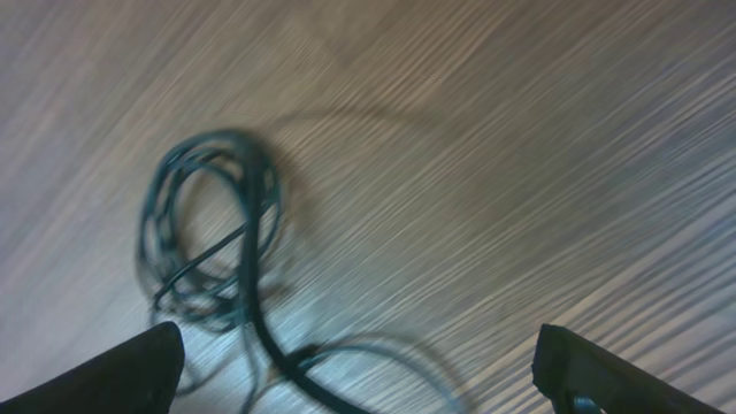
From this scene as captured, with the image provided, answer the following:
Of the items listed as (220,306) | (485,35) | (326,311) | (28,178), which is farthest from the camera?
(28,178)

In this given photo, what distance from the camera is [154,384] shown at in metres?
0.08

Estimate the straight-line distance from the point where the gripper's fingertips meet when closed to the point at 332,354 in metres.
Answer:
0.12

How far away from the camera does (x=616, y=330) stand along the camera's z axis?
6.24 inches

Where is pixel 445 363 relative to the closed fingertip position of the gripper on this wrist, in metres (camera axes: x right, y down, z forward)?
(0.040, 0.042, 0.087)

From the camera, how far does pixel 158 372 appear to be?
0.08m

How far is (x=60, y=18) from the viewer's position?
0.29 metres

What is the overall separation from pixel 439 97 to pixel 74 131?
0.908 feet

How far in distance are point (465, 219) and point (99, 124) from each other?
270 millimetres

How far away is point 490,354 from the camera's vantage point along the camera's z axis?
6.88 inches

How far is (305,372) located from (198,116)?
172 mm

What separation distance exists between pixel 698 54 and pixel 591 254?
9.4cm

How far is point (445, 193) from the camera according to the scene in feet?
0.61

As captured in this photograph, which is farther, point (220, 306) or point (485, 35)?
point (220, 306)

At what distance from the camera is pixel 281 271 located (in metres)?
0.21

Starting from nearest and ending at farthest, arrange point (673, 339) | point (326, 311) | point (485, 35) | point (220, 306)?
point (673, 339) → point (485, 35) → point (326, 311) → point (220, 306)

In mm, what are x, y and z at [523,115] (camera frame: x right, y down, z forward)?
(75, -43, 176)

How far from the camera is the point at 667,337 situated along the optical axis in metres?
0.15

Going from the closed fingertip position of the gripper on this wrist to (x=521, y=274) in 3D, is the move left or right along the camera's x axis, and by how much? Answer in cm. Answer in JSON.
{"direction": "right", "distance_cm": 7.3}

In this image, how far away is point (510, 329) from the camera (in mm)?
173

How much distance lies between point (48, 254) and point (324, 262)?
9.24 inches

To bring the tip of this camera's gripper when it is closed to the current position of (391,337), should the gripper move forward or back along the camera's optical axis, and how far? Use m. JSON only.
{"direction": "forward", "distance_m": 0.096}

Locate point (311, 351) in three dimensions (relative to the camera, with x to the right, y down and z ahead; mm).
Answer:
(-29, 80, 206)

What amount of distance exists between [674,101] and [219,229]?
0.24 meters

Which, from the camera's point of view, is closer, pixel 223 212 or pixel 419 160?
pixel 419 160

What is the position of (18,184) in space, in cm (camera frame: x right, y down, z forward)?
(-28.2, -1.8, 30.2)

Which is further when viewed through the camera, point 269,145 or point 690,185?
point 269,145
